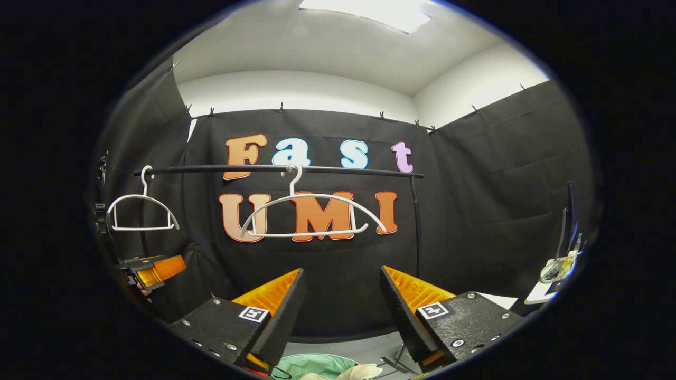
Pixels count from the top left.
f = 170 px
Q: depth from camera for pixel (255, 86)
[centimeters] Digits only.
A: 138.5
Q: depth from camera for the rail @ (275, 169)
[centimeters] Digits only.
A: 39.8
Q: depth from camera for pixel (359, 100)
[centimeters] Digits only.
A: 190.8
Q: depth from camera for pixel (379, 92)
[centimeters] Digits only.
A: 207.9
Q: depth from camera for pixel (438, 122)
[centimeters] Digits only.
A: 180.9
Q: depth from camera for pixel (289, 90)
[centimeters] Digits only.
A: 159.6
